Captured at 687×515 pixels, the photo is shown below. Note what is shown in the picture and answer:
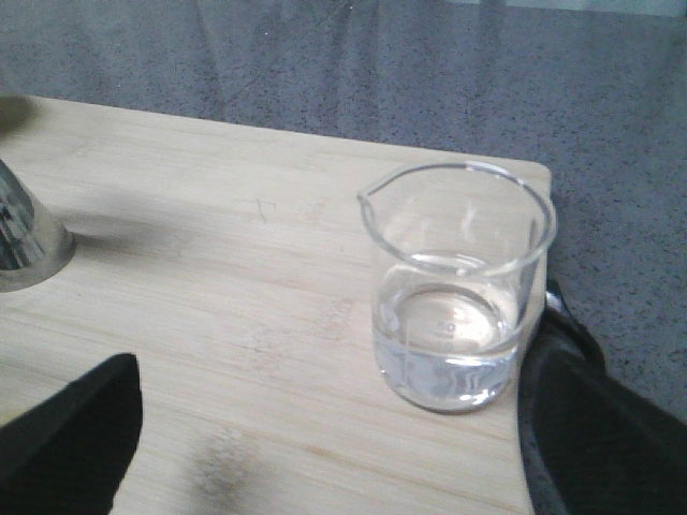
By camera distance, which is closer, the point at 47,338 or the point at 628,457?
the point at 628,457

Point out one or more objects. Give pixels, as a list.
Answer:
- beaker (461, 288)

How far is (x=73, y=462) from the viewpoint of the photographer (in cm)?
8.8

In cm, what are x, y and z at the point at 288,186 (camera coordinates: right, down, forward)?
(-2.9, -2.9, 25.4)

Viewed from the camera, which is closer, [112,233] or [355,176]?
[112,233]

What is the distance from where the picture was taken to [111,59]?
17.49 inches

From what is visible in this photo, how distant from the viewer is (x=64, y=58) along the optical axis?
0.45 meters

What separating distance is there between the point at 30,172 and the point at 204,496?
0.685 ft

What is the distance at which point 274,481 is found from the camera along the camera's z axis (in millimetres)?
142

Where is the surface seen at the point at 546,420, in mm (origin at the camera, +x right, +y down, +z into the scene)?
(43, 37, 113)

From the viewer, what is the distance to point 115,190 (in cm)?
25.6

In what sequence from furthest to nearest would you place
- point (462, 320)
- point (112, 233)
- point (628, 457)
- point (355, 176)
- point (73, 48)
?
point (73, 48) → point (355, 176) → point (112, 233) → point (462, 320) → point (628, 457)

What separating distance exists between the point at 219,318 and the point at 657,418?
0.14 m

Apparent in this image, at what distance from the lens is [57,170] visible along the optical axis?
10.75 inches

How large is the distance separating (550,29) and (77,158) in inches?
15.77

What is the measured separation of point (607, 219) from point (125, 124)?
0.27 m

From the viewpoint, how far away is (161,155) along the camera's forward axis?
281mm

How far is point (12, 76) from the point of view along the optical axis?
420 millimetres
